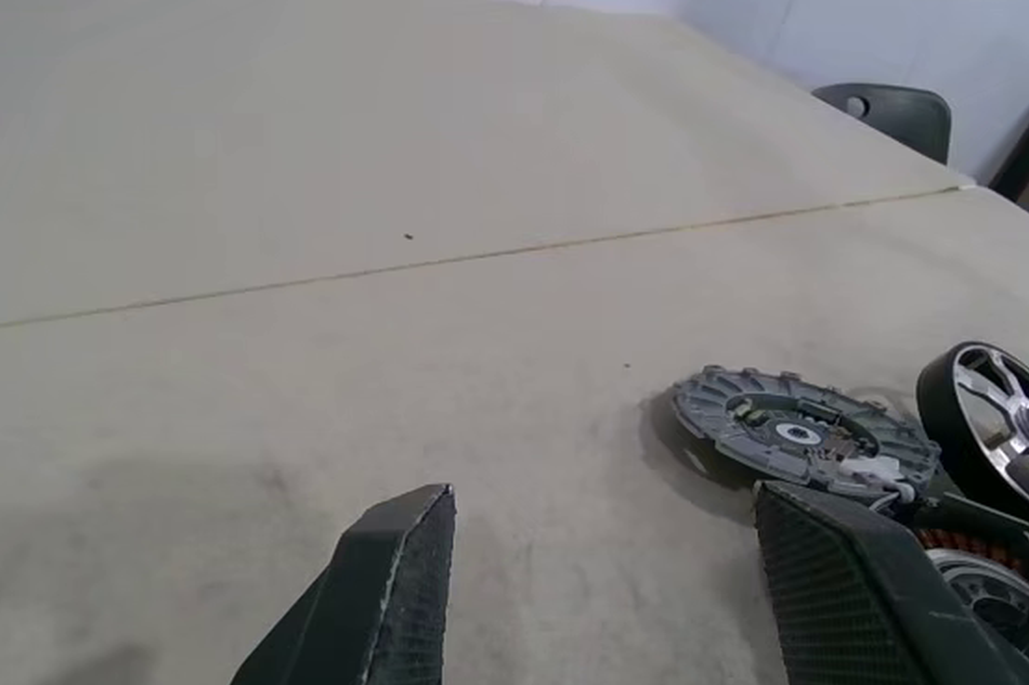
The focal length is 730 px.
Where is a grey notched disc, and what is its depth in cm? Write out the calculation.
Position in the image: (795, 431)
Edge pixels: (674, 387), (930, 477)
Span in pixels = sqrt((930 - 674)^2 + (477 - 387)^2) = 271 px
True span ≈ 8.4 cm
Distance from the camera = focal length * true span / span in pixels = 730 * 8.4 / 271 = 22.6 cm
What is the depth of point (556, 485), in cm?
21.3
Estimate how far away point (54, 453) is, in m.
0.178
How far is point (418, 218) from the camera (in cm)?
31.3
